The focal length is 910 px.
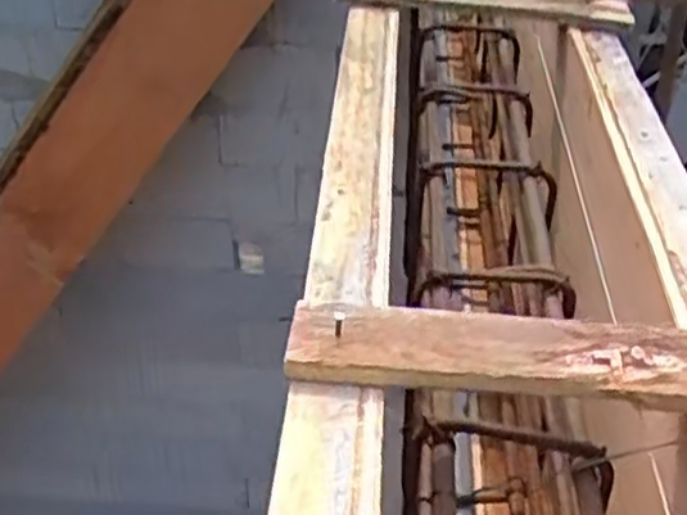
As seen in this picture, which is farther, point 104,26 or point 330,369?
point 104,26

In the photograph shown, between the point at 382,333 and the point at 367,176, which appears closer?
the point at 382,333

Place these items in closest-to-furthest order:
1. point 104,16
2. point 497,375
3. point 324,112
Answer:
point 497,375 → point 104,16 → point 324,112

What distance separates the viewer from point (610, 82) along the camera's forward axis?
2.473ft

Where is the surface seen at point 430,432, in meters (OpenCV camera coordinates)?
(0.049, 0.097, 0.507)

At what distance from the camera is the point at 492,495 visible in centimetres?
76.3

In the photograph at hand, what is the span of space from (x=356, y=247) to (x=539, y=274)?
0.14 m

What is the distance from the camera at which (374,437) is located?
0.43 meters

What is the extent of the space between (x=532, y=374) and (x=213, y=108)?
2008 millimetres

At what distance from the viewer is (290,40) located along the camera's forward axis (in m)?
2.08

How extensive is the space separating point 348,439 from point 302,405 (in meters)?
0.03

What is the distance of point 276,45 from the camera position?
2063mm

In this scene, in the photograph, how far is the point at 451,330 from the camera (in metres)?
0.47

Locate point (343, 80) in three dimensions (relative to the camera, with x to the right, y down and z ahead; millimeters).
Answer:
(0, -142, 726)

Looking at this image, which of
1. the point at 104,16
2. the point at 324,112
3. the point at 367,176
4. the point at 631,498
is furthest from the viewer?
the point at 324,112

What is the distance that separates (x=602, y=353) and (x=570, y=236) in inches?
14.45

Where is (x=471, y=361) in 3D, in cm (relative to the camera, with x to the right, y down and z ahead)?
(6.5, 5.3, 45.8)

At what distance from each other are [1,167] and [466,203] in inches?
69.15

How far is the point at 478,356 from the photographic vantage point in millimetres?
460

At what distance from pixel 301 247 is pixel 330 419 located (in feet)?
7.28

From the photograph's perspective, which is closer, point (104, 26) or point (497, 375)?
point (497, 375)

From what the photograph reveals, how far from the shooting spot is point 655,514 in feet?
1.67

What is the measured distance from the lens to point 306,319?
0.48 metres
